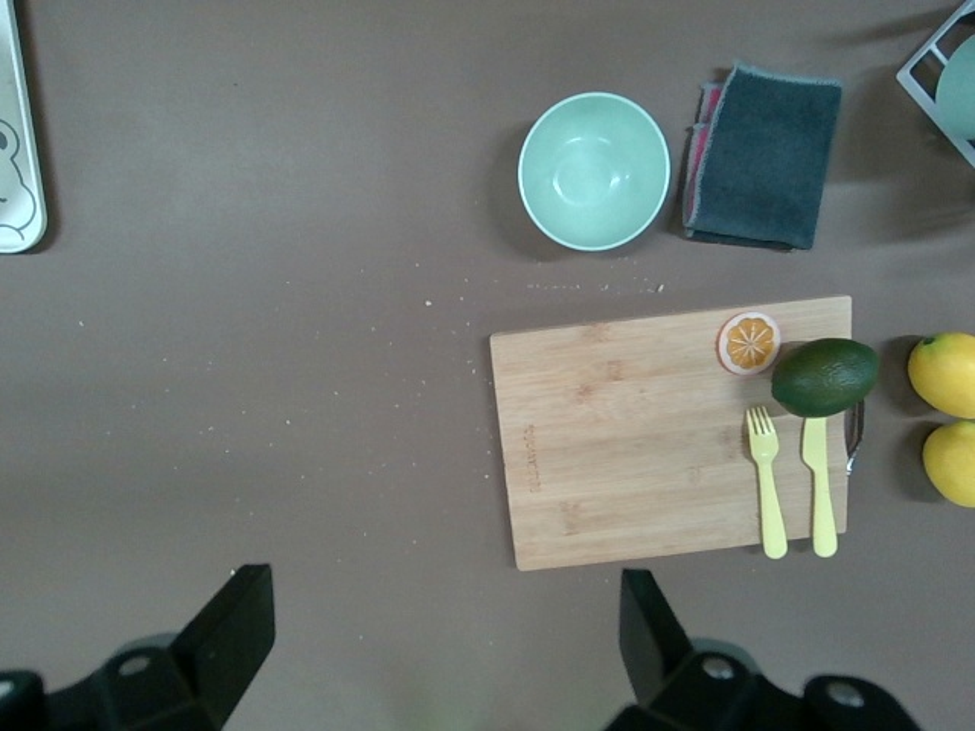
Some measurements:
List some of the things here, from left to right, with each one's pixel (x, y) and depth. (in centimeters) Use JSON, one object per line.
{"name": "mint green bowl", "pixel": [594, 169], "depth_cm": 50.1}
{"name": "wooden cutting board", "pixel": [622, 439], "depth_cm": 55.2}
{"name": "orange slice", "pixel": [748, 343], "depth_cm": 52.9}
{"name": "dark green cloth", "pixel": [760, 178], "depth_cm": 49.9}
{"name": "yellow fork", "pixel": [764, 440], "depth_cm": 54.3}
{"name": "yellow knife", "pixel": [814, 440], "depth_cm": 55.1}
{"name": "green avocado", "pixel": [823, 376], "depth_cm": 48.3}
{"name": "white dish rack", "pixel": [919, 76], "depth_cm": 49.7}
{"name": "yellow lemon", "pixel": [942, 366], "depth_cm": 51.2}

